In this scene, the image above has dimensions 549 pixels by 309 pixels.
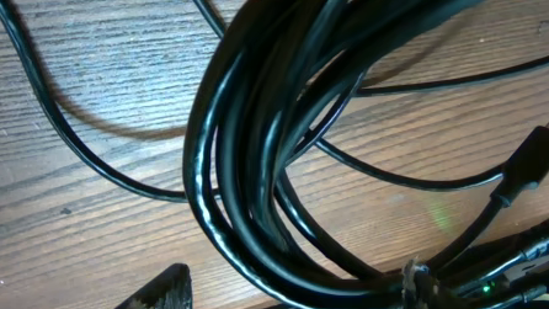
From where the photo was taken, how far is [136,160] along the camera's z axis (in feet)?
0.619

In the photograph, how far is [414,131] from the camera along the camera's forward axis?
223mm

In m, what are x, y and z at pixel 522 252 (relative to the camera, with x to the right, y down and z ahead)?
(0.073, 0.029, 0.112)

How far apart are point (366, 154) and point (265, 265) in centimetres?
14.2

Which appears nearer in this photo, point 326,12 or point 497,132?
point 326,12

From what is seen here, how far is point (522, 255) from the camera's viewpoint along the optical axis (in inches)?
4.42

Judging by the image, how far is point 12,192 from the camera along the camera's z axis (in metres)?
0.184

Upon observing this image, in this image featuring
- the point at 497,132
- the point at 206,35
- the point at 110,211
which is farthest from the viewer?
the point at 497,132

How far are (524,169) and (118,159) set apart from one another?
16.2cm

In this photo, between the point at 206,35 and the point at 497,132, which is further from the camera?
the point at 497,132

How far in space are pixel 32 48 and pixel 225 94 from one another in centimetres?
10.2

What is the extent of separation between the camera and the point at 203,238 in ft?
0.797

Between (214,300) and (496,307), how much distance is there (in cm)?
22.5

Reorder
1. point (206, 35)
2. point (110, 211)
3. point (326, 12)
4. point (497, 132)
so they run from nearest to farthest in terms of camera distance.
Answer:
point (326, 12), point (206, 35), point (110, 211), point (497, 132)

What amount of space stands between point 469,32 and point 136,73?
150 mm

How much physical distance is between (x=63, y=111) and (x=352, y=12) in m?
0.134

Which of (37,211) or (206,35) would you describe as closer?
(206,35)

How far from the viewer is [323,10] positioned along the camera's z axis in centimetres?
6.6

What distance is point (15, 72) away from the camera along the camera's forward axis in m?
0.146

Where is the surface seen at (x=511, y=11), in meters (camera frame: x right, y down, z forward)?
(0.112, -0.068, 0.179)

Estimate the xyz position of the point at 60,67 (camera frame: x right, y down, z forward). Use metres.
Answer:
(-0.077, -0.032, 0.149)

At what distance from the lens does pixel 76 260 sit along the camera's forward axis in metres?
0.227

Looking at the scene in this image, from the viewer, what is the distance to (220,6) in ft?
0.481
